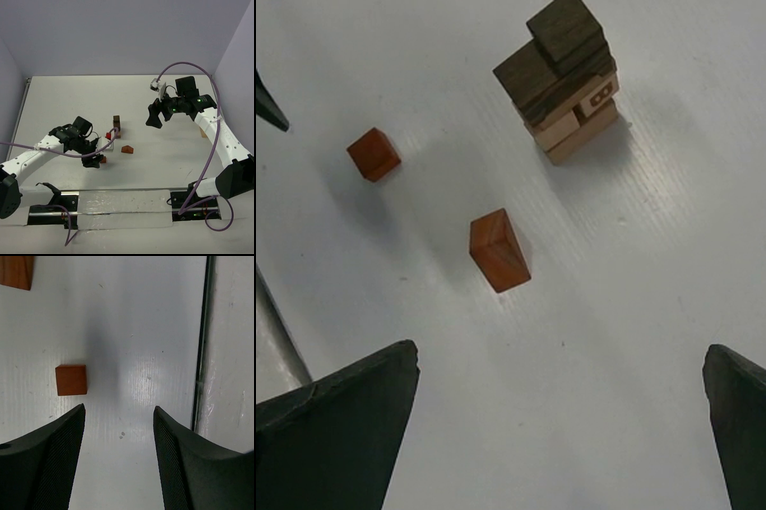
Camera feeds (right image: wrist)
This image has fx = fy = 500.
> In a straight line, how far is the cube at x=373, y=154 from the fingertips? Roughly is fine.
310 mm
